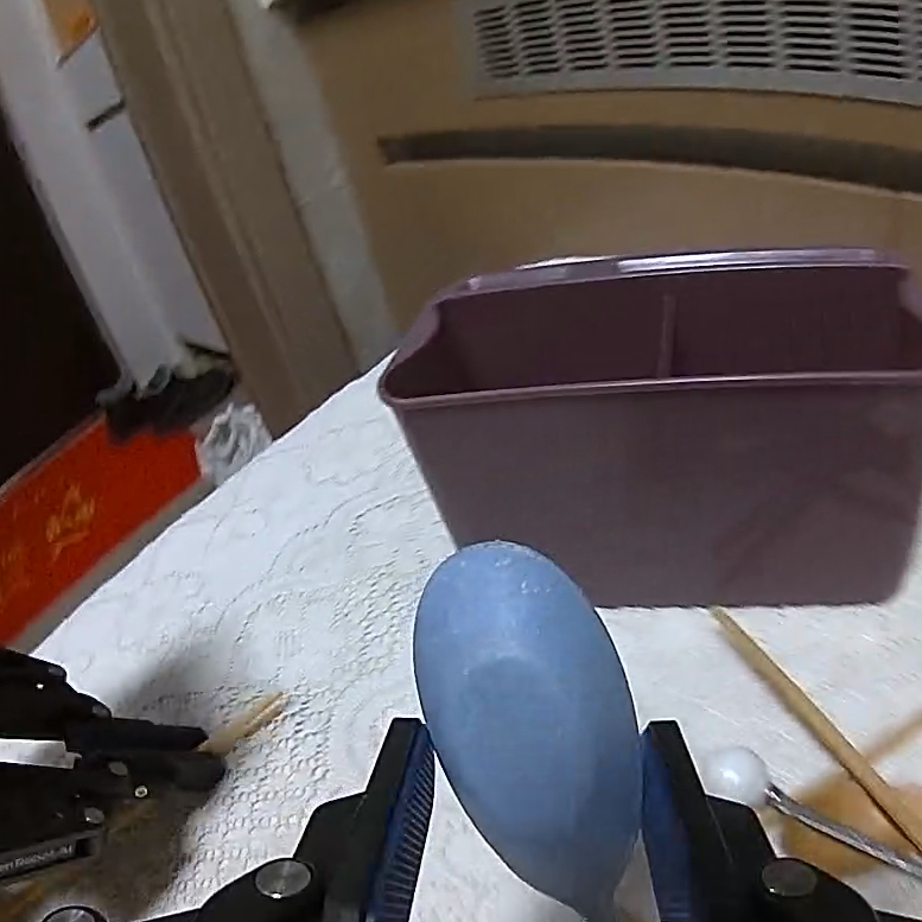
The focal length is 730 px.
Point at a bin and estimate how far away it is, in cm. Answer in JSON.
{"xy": [668, 453], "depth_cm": 22.3}
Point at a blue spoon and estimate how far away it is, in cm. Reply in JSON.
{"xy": [521, 692], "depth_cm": 11.6}
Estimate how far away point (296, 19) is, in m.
0.50
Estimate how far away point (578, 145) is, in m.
0.45
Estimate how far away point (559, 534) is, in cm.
26.0
